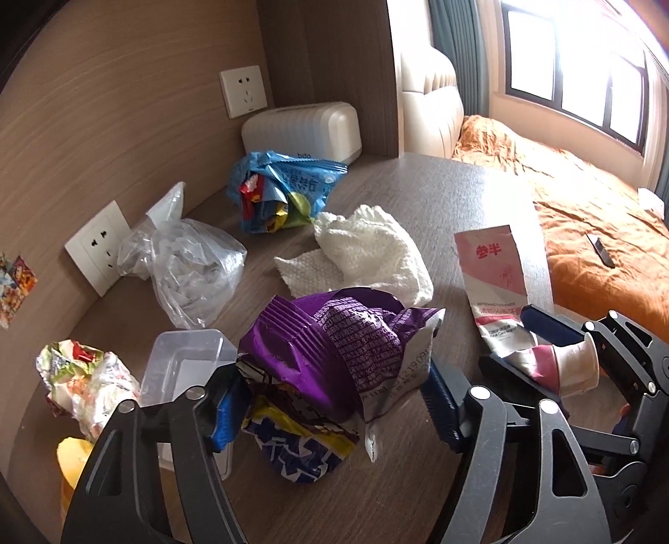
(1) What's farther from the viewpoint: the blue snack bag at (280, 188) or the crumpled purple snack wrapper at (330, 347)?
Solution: The blue snack bag
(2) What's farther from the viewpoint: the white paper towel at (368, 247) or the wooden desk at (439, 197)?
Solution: The wooden desk
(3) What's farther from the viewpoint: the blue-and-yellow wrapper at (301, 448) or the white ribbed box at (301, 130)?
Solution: The white ribbed box
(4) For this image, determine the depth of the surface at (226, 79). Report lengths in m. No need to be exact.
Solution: 0.27 meters
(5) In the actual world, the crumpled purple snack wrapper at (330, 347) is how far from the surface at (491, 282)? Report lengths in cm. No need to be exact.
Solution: 14 centimeters
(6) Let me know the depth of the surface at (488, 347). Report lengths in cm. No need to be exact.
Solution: 13 centimeters
